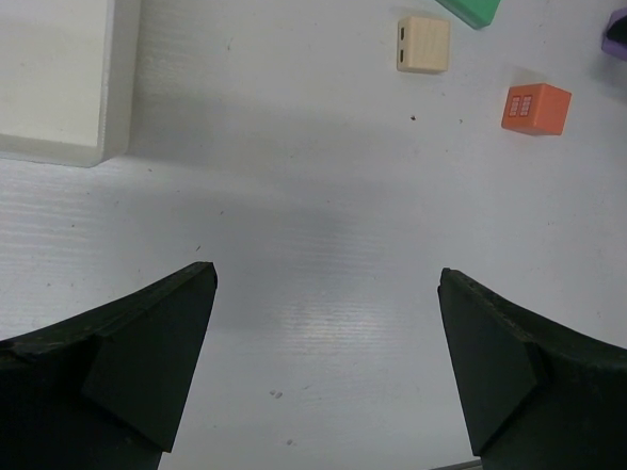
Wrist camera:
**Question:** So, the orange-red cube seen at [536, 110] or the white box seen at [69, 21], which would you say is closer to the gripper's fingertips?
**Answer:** The white box.

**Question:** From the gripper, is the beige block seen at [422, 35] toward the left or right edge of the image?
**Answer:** Right.

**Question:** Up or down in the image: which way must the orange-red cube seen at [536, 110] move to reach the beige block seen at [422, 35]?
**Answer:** Up.

